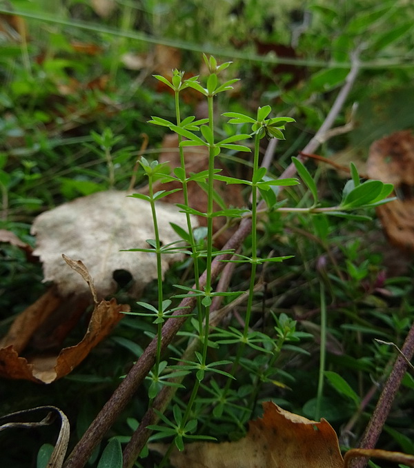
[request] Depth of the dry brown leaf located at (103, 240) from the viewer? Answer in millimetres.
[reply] 179 mm
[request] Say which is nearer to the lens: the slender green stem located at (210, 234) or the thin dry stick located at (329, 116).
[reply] The slender green stem
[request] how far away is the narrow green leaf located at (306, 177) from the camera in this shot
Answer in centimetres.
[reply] 16.1 cm
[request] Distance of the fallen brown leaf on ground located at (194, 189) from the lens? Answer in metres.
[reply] 0.205 m
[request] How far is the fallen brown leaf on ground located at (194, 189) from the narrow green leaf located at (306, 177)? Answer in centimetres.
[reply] 5.3 cm
